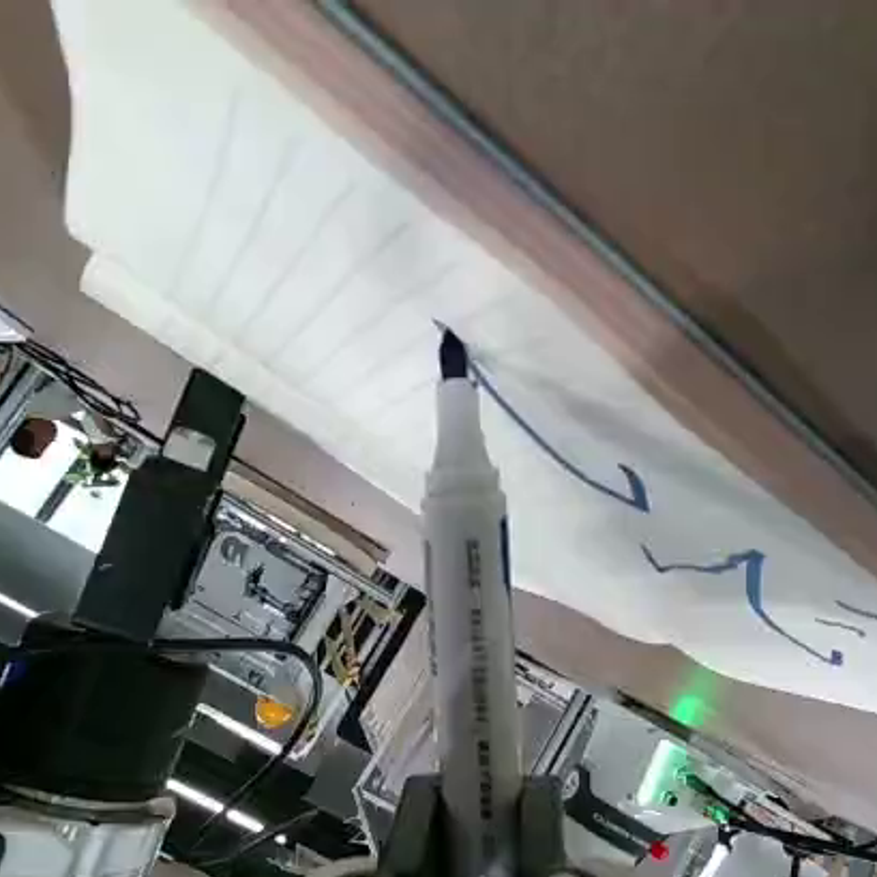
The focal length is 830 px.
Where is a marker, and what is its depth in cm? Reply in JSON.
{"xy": [462, 504], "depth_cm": 13.1}
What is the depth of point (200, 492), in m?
0.295
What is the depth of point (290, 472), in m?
0.640
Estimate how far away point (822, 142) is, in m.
0.067
